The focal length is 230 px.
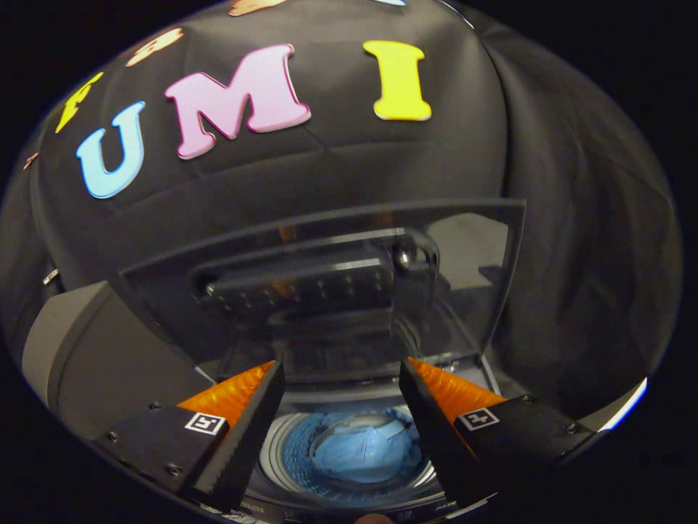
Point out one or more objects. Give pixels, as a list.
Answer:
- glass lid [453, 269]
- washing machine [89, 356]

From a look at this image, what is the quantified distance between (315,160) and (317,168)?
0.079 ft

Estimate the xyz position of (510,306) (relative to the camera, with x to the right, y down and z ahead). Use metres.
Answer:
(0.535, 0.166, 0.622)

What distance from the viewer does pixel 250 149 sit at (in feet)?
1.557

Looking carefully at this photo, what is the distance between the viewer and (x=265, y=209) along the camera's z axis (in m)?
0.578

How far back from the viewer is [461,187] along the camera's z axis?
1.980 ft

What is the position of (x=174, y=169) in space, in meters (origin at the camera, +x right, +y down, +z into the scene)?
(-0.472, -0.294, 0.453)

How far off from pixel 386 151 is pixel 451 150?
7.53 inches

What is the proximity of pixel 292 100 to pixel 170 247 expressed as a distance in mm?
603

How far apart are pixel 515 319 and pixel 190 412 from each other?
828mm

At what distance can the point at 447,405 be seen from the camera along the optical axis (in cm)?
8.0

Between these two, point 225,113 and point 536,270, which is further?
point 536,270

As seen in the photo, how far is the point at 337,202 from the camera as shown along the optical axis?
595mm

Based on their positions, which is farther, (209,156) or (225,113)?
(209,156)

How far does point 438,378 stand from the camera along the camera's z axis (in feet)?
0.360

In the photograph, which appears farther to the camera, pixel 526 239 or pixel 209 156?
pixel 526 239

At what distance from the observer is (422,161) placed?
0.549 metres

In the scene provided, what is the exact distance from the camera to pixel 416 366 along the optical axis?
0.129 meters
